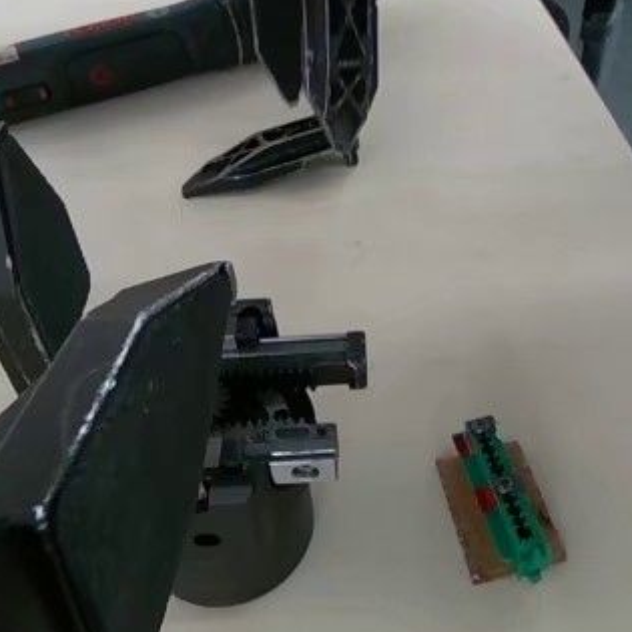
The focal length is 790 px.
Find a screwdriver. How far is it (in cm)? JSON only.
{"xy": [23, 81], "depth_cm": 35.6}
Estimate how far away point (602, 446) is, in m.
0.249
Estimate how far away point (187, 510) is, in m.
0.079
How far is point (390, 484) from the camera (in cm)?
23.9
